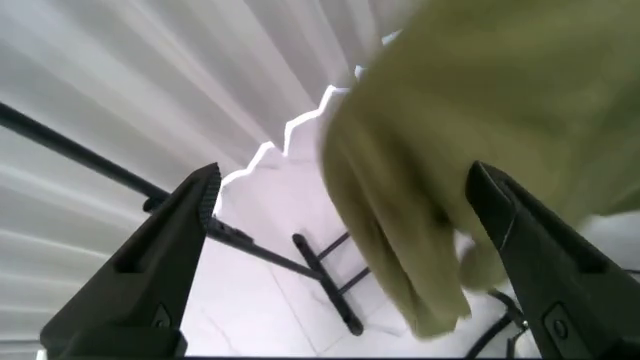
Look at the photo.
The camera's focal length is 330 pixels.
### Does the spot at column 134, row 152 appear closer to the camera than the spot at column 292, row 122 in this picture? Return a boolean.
True

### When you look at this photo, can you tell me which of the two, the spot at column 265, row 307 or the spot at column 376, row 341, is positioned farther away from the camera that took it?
spot at column 265, row 307

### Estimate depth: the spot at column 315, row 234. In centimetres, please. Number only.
119.7

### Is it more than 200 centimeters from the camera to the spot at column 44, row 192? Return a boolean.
False

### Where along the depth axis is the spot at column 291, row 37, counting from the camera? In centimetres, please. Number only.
115.0

